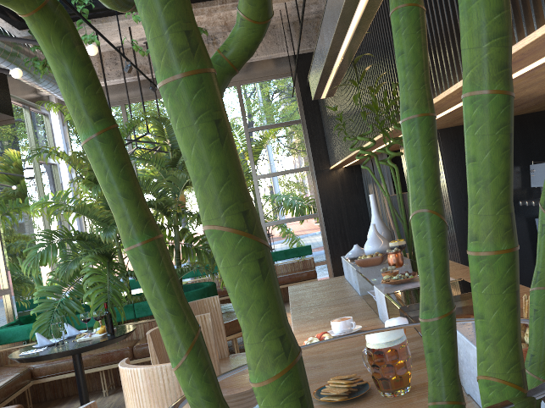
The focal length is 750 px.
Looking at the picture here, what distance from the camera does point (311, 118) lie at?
1260 centimetres

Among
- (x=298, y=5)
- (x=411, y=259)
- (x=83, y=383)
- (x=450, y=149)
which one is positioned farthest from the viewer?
(x=298, y=5)

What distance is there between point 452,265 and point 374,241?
2.39ft

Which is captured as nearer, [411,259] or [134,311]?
[411,259]

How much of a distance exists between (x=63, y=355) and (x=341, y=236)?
6.69 metres

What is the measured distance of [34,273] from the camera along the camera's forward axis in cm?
860

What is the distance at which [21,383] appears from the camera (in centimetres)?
770

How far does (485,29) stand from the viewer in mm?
256

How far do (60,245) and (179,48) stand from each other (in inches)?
348

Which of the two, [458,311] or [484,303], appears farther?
[458,311]

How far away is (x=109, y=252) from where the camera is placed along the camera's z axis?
9.01 metres

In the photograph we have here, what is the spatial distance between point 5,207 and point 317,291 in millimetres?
5201

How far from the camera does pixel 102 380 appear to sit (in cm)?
809

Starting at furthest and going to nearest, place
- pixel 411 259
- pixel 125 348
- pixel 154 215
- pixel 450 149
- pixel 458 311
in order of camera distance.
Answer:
1. pixel 154 215
2. pixel 125 348
3. pixel 450 149
4. pixel 411 259
5. pixel 458 311

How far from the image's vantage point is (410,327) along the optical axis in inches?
17.6

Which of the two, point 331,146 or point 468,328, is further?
point 331,146

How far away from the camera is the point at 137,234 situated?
0.38m

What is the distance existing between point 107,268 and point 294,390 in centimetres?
947

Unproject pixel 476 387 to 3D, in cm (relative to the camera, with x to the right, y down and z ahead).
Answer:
(12, 11, 43)

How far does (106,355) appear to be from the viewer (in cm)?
801

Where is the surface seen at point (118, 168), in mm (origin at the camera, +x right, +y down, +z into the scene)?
(-75, -17, 378)

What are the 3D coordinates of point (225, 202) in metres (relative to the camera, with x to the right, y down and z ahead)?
(-0.02, 0.00, 0.27)

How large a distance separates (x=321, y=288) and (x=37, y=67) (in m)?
4.50
